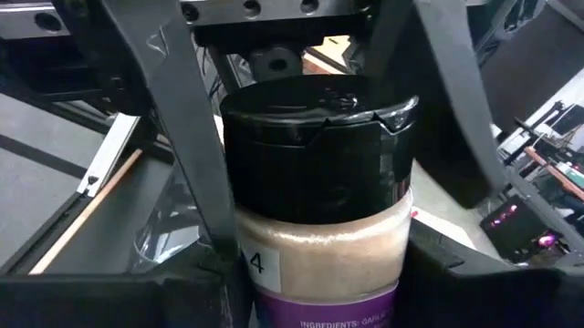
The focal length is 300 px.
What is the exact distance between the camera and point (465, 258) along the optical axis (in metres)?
0.065

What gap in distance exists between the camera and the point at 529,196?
2.873m

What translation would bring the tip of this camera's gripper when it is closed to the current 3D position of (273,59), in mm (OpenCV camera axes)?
(-17, -59, 9)

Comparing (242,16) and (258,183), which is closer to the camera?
(258,183)

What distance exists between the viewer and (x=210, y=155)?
71 millimetres

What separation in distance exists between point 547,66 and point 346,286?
5814mm

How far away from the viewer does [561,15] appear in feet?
13.247

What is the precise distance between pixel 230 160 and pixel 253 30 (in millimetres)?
58

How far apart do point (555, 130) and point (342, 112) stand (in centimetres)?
444.9

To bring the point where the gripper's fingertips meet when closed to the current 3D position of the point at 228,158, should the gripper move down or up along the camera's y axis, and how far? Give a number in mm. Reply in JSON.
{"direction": "up", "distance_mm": 19}

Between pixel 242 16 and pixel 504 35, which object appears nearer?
pixel 242 16

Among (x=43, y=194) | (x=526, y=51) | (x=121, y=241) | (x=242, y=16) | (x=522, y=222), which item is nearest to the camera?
(x=242, y=16)

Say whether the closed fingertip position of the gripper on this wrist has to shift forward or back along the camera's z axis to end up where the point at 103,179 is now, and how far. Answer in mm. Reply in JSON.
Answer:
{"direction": "forward", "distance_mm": 236}

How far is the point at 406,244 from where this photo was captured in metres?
0.074

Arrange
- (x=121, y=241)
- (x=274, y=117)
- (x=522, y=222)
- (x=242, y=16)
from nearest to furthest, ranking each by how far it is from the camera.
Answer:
(x=274, y=117)
(x=242, y=16)
(x=121, y=241)
(x=522, y=222)

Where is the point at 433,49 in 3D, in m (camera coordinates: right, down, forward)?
(0.036, -0.028, 0.074)

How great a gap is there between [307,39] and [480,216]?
3.731 meters

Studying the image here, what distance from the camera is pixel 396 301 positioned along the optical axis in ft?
0.277

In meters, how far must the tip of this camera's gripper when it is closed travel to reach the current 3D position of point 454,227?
0.750

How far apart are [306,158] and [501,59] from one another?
18.442 ft

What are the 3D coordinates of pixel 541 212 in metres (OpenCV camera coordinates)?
(2.263, 0.467, 2.654)

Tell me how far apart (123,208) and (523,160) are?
4075 mm

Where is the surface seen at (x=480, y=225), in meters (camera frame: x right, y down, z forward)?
(1.930, 0.656, 3.001)

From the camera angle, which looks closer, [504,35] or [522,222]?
[504,35]

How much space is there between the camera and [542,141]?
322.9cm

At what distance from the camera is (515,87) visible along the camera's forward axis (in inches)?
177.92

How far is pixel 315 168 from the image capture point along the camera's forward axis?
6.0cm
